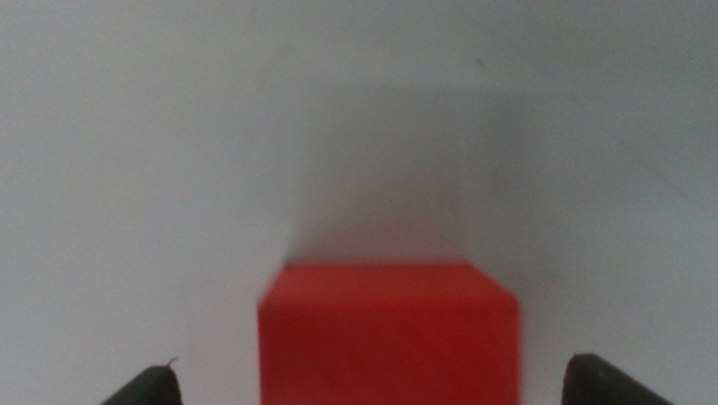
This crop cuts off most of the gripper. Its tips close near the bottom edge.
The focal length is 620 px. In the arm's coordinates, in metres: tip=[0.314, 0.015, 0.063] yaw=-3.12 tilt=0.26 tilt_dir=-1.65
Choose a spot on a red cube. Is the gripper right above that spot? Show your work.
Red cube: at (388, 379)
Going straight down, the gripper lands at: (377, 400)
Gap right in the picture ≈ 0.002 m
Gap up in the picture ≈ 0.005 m
Picture right, in the arm's axes = (cos(yaw), sin(yaw)) = (cos(-3.12), sin(-3.12)) = (-1.000, -0.022)
Picture up, in the arm's axes = (-sin(yaw), cos(yaw)) = (0.022, -1.000)
Move = gap right × picture right + gap up × picture up = 0.002 × (-1.000, -0.022) + 0.005 × (0.022, -1.000) = (-0.002, -0.005) m
New position = tip + move = (0.314, 0.015) + (-0.002, -0.005) = (0.312, 0.010) m
Distance to move = √((-0.002)² + (-0.005)²) = 0.005 m
Lined up (within 0.02 m)? 0.005 < 0.02, so yes
